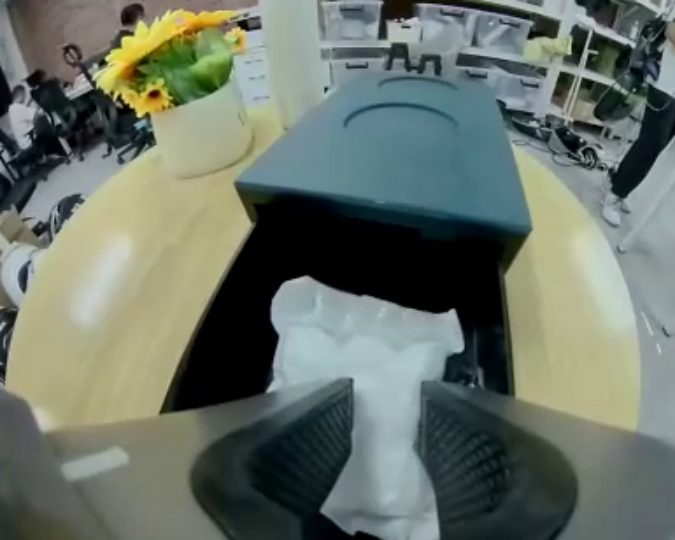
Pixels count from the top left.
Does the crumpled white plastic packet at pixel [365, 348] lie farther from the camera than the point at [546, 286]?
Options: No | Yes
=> No
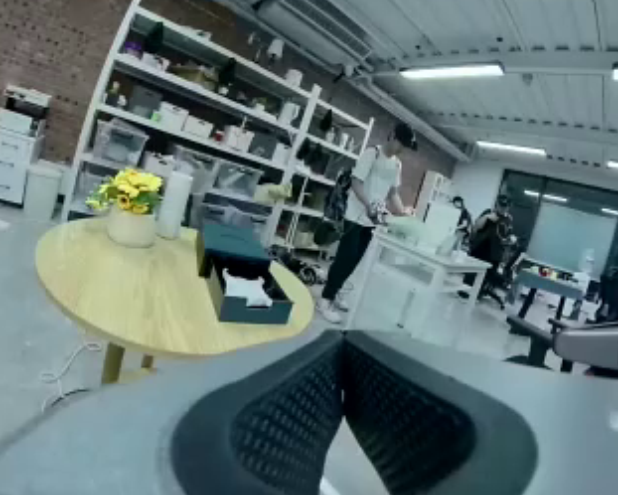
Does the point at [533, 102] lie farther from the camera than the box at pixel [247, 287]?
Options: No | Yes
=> Yes
